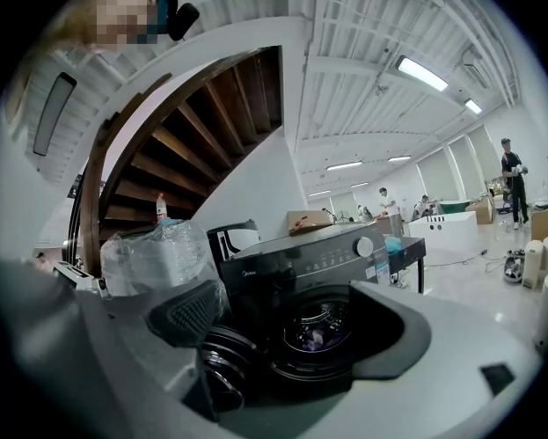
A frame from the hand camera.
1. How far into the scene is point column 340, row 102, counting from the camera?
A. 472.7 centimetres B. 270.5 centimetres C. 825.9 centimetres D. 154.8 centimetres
D.
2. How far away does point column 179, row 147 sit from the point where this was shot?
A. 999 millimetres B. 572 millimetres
A.
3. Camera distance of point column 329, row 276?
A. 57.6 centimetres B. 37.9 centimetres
B.
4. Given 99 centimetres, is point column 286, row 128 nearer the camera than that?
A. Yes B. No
B.
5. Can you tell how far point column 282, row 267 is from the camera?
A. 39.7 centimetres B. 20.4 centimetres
A.
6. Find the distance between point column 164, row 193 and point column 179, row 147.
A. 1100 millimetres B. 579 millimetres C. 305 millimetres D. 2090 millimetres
B.
